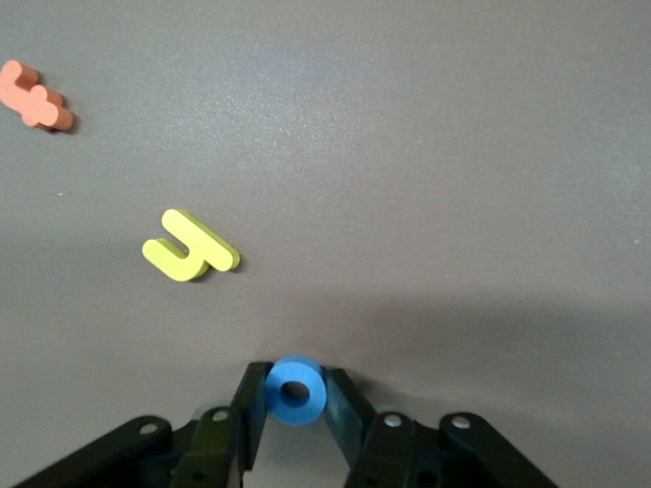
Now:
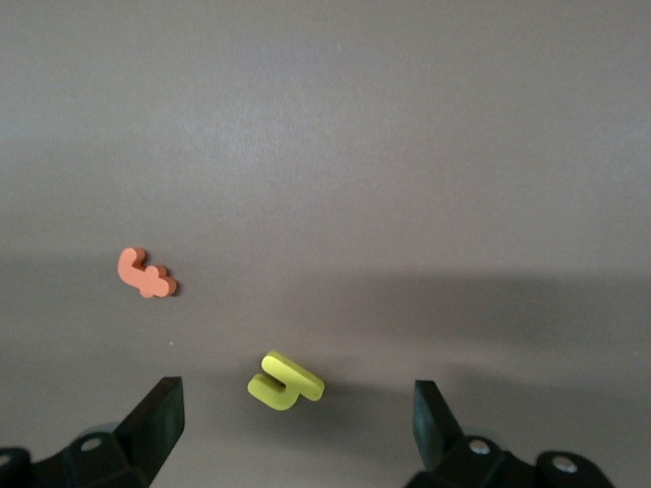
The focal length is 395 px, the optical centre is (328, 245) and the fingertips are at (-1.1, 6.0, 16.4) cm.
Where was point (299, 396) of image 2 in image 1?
[204, 264]
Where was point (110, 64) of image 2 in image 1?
out of view
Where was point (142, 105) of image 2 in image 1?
out of view
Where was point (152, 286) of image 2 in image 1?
[37, 111]
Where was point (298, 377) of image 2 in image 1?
[207, 240]
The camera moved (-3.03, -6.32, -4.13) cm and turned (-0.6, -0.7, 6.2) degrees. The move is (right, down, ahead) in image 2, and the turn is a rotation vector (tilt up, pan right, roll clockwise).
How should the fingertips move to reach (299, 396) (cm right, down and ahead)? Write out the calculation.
In image 1: (204, 264)
Lens distortion: small
With the camera's turn undone = (204, 264) rotated by (0.6, 0.7, -6.2) degrees = (212, 273)
Parallax in y = 273 − 396 = -123 px
Pixels from centre = 273 − 245 = 28 px
Depth = (focal length × move down − pixels from centre × move ahead) / parallax = (395 × (-6.32) − 28 × (-4.13)) / (-123) = (-2496.4 − (-115.64)) / (-123) = -2380.76 / (-123) = 19.4 cm
Right of the camera = (x − centre x) × depth / focal length = (299 − 328) × 19.4 / 395 = -1.4 cm
Down from the camera = (y − centre y) × depth / focal length = (396 − 245) × 19.4 / 395 = 7.4 cm
From the fingertips = (right, down, depth) − fingertips = (-1.4, 7.4, 19.4) − (-1.1, 6.0, 16.4) = (-0.3, 1.4, 3.0) cm
Between the fingers? no
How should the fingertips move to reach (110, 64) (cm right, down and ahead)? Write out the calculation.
In image 1: out of view, so can't triangulate
Depth ≈ 20.1 cm
Right of the camera = (x − centre x) × depth / focal length = (110 − 328) × 20.1 / 395 = -11.1 cm
Down from the camera = (y − centre y) × depth / focal length = (64 − 245) × 20.1 / 395 = -9.2 cm
From the fingertips = (right, down, depth) − fingertips = (-11.1, -9.2, 20.1) − (-1.1, 6.0, 16.4) = (-10.0, -15.2, 3.7) cm
Between the fingers? no
